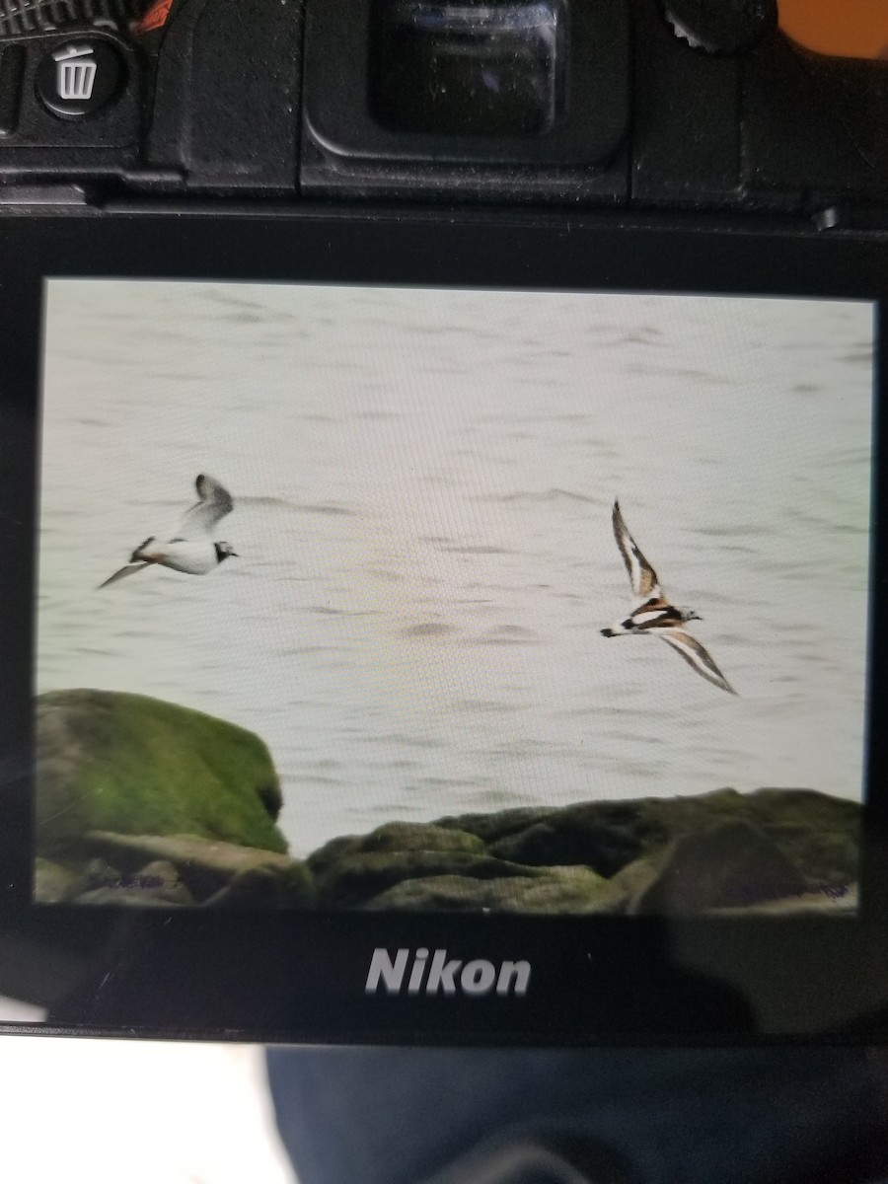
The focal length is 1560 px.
does the camera sit more than 20 centimetres from the spot at pixel x=769, y=845
Answer: No
How far is the nikon logo from where the picture was taken in cm?
Answer: Estimated at 11.8 centimetres.
Distance of the nikon logo near x=444, y=975 relative to the spot at pixel x=607, y=128 in cm?
Answer: It comes to 6.4 centimetres.
From this vantage point, how far off is the spot at pixel x=607, y=128 in cm?
Answer: It's 11.6 centimetres away.
